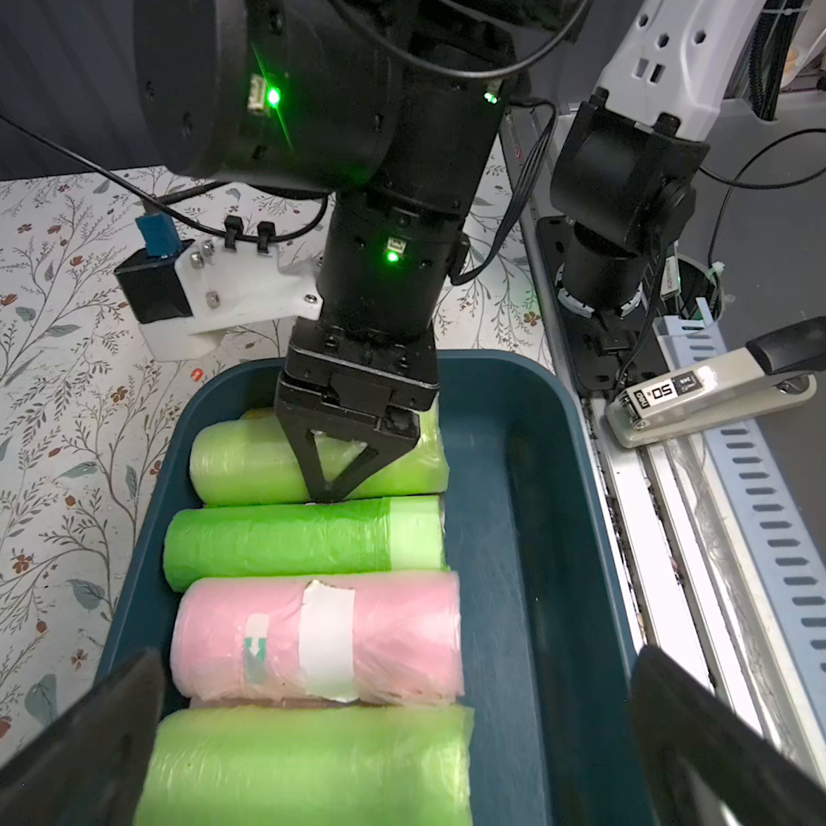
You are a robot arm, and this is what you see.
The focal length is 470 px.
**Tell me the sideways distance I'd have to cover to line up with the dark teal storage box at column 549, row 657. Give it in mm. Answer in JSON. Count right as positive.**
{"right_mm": 89}

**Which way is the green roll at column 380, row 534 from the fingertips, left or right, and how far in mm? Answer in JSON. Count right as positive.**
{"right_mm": -6}

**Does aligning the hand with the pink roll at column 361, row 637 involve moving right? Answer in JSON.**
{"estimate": false}

